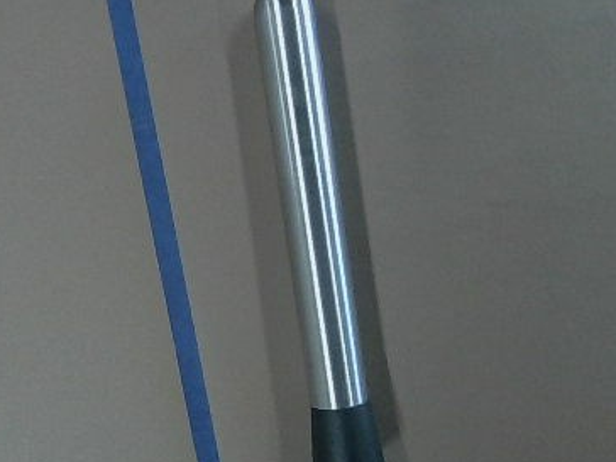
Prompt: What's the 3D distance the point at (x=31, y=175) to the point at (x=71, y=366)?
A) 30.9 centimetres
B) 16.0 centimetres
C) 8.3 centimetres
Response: C)

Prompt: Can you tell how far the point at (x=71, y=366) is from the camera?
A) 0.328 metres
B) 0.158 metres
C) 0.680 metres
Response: A)

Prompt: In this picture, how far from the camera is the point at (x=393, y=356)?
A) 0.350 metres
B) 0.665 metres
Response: A)

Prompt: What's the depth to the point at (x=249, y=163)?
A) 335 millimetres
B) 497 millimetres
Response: A)

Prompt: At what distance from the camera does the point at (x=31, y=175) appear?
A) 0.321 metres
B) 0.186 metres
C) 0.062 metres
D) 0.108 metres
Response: A)

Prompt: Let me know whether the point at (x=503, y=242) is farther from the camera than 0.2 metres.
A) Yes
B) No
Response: A)

